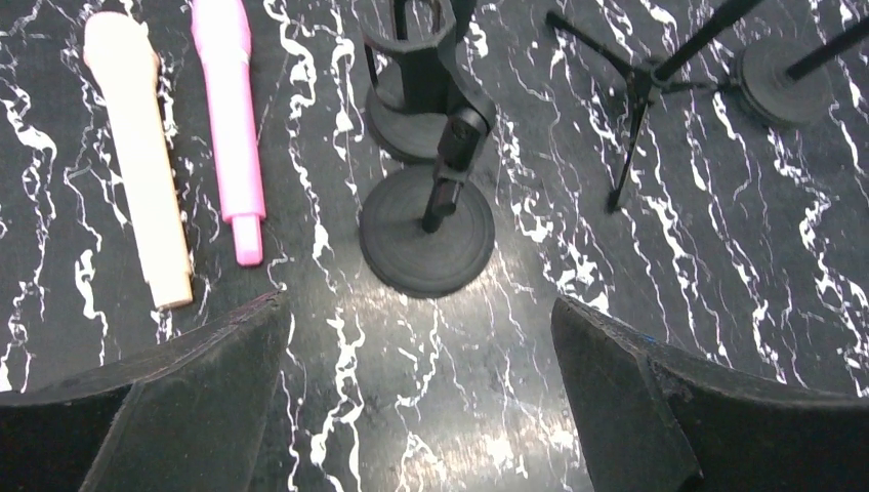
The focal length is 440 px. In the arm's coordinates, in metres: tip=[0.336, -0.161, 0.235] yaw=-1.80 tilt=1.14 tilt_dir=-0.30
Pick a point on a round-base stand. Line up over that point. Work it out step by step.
Round-base stand: at (426, 263)
Where the gripper would land: (380, 340)
Error right in the picture ≈ 0.034 m
Error up in the picture ≈ 0.060 m
Picture right, in the arm's axes = (cos(yaw), sin(yaw)) = (cos(-1.80), sin(-1.80)) = (-0.227, -0.974)
Picture up, in the arm's axes = (-sin(yaw), cos(yaw)) = (0.974, -0.227)
Move = error right · picture right + error up · picture up = 0.034 · (-0.227, -0.974) + 0.060 · (0.974, -0.227) = (0.051, -0.047) m
Target = tip + move = (0.336, -0.161) + (0.051, -0.047) = (0.387, -0.208) m
Distance to move = √(0.051² + (-0.047)²) = 0.069 m
Lined up before the move (within 0.02 m)? 0.069 ≥ 0.02, so no
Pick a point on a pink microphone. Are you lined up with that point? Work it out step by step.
Pink microphone: at (221, 31)
Where the gripper would land: (380, 340)
Error right in the picture ≈ -0.137 m
Error up in the picture ≈ 0.239 m
Picture right, in the arm's axes = (cos(yaw), sin(yaw)) = (cos(-1.80), sin(-1.80)) = (-0.227, -0.974)
Picture up, in the arm's axes = (-sin(yaw), cos(yaw)) = (0.974, -0.227)
Move = error right · picture right + error up · picture up = -0.137 · (-0.227, -0.974) + 0.239 · (0.974, -0.227) = (0.264, 0.079) m
Target = tip + move = (0.336, -0.161) + (0.264, 0.079) = (0.600, -0.082) m
Distance to move = √(0.264² + 0.079²) = 0.276 m
Lined up (within 0.02 m)? 0.276 ≥ 0.02, so no
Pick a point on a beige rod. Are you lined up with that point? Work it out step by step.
Beige rod: at (122, 60)
Where the gripper would land: (380, 340)
Error right in the picture ≈ -0.206 m
Error up in the picture ≈ 0.204 m
Picture right, in the arm's axes = (cos(yaw), sin(yaw)) = (cos(-1.80), sin(-1.80)) = (-0.227, -0.974)
Picture up, in the arm's axes = (-sin(yaw), cos(yaw)) = (0.974, -0.227)
Move = error right · picture right + error up · picture up = -0.206 · (-0.227, -0.974) + 0.204 · (0.974, -0.227) = (0.245, 0.154) m
Target = tip + move = (0.336, -0.161) + (0.245, 0.154) = (0.581, -0.007) m
Distance to move = √(0.245² + 0.154²) = 0.289 m
Lined up (within 0.02 m)? 0.289 ≥ 0.02, so no
